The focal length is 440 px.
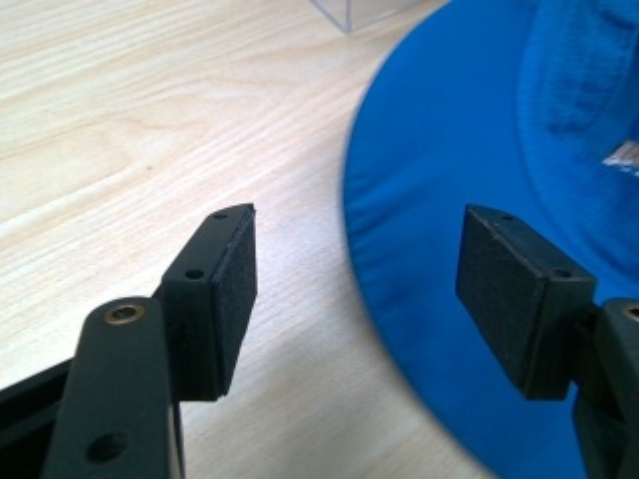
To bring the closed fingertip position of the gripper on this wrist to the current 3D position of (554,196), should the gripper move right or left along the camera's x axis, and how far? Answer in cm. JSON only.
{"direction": "right", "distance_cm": 6.0}

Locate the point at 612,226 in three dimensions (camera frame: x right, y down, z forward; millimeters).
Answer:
(85, -4, 122)

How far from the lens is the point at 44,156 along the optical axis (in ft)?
0.526

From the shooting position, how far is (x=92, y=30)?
0.195 meters

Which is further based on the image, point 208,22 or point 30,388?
point 208,22

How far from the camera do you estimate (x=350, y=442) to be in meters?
0.111

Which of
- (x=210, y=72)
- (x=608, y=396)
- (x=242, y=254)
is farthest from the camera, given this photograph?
(x=210, y=72)

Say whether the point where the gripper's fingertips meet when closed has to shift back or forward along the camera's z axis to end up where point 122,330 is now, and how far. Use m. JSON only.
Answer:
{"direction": "back", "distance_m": 0.045}

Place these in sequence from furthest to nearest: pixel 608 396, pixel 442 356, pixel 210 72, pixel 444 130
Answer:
pixel 210 72 > pixel 444 130 > pixel 442 356 > pixel 608 396

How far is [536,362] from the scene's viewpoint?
0.241ft

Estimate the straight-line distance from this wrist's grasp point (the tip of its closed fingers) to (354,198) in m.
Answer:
0.035

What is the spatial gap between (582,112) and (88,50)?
0.199 m

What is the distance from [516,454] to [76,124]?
0.183m

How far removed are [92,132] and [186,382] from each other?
126mm

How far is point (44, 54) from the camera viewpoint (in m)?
0.188

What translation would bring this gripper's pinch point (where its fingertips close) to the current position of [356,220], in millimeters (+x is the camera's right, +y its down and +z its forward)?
(-1, -8, 28)

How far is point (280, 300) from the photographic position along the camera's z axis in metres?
0.131

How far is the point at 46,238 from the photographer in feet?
0.470

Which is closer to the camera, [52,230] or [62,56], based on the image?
[52,230]

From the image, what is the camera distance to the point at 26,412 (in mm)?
66

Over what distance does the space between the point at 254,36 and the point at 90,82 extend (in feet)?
0.232

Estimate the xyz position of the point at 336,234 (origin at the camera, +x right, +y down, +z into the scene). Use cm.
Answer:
(0.6, -0.2, 14.2)

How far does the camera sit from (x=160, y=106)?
0.563 feet

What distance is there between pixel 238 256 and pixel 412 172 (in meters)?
0.072

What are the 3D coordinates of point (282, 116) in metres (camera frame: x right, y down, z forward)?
(-0.014, -0.047, 0.168)

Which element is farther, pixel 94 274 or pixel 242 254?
pixel 94 274
